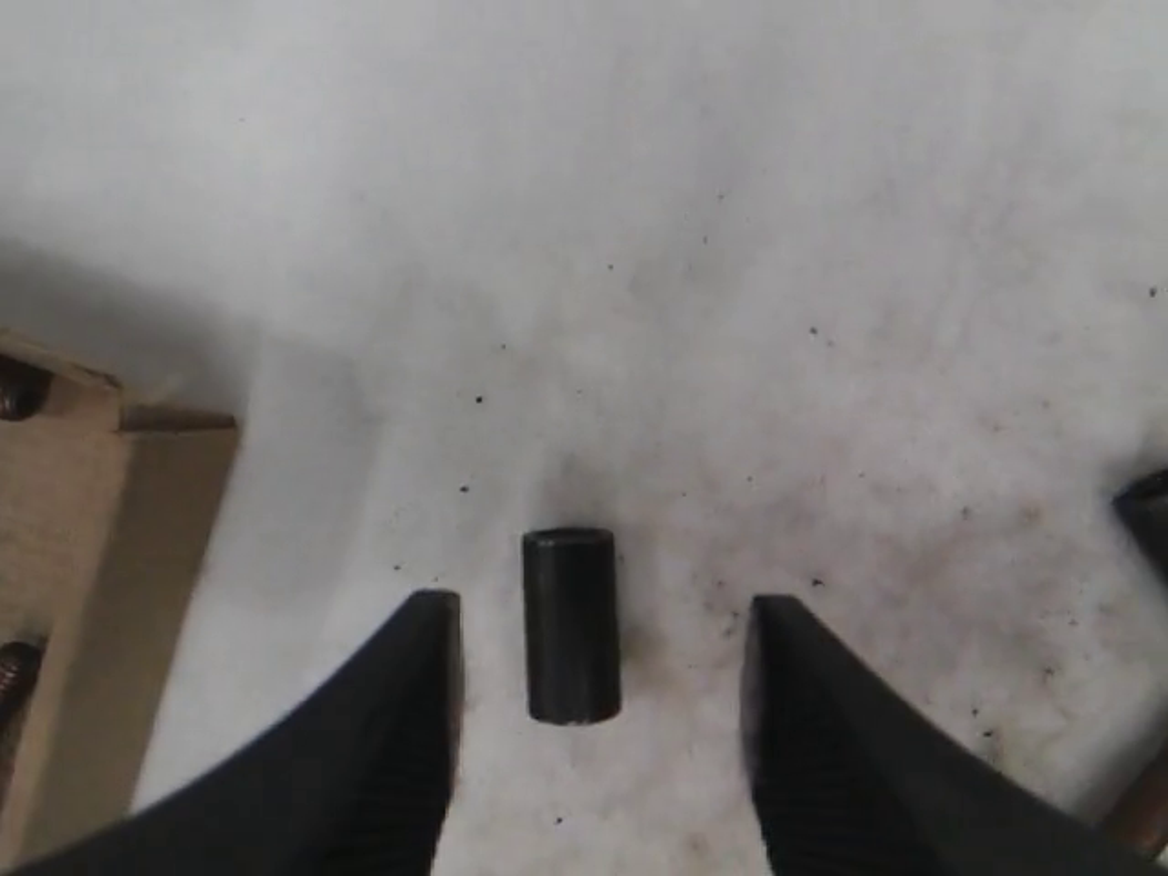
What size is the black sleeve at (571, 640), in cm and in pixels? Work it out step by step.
Real size: about 3.5 cm
Opposite edges: (567, 527), (575, 722)
Size in pixels = sqrt((575 - 567)^2 + (722 - 527)^2) = 195 px
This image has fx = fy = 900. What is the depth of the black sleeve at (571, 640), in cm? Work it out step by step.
Distance from the camera = focal length * real size / size in pixels = 900 * 3.5 / 195 = 16.2 cm
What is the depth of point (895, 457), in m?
0.174
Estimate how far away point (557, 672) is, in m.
0.166
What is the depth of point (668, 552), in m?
0.178
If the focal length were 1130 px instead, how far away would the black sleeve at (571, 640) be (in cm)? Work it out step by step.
Distance from the camera = focal length * real size / size in pixels = 1130 * 3.5 / 195 = 20.3 cm
